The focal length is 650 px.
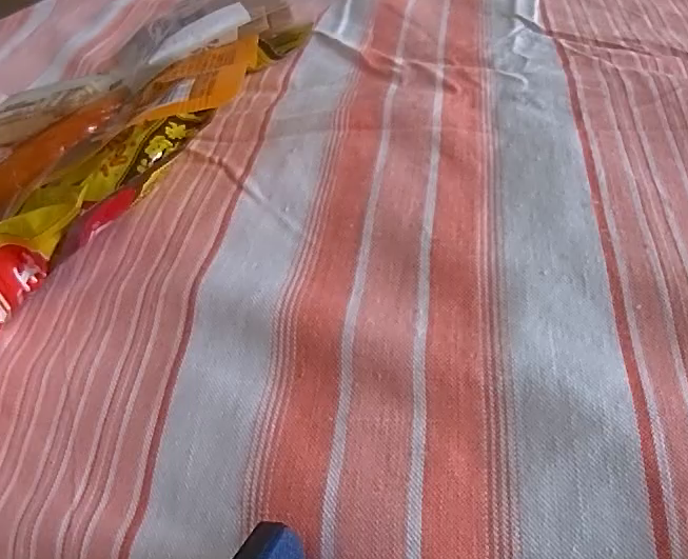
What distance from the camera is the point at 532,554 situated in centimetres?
10.4

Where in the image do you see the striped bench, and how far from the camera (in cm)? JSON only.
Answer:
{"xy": [541, 251], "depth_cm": 15.5}

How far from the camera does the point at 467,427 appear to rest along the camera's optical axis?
0.412 ft

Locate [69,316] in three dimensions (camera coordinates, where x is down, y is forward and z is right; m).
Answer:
(0.008, 0.184, -0.084)

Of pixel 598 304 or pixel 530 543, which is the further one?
pixel 598 304

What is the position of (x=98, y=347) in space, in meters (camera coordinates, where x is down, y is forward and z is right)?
(0.017, 0.171, -0.069)

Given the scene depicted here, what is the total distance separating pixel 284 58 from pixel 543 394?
195 millimetres

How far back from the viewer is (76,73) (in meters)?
0.332

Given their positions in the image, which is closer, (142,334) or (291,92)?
(142,334)

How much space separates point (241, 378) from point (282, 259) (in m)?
0.038

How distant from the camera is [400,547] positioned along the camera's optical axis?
11.2cm

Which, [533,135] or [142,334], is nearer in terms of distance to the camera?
[142,334]

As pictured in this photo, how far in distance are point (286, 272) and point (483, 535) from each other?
3.47 inches

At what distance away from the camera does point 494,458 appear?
0.119 metres

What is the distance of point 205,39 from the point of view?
23.6 centimetres

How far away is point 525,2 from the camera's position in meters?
0.265

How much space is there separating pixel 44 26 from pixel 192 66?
0.303m

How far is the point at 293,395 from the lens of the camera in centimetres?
14.3
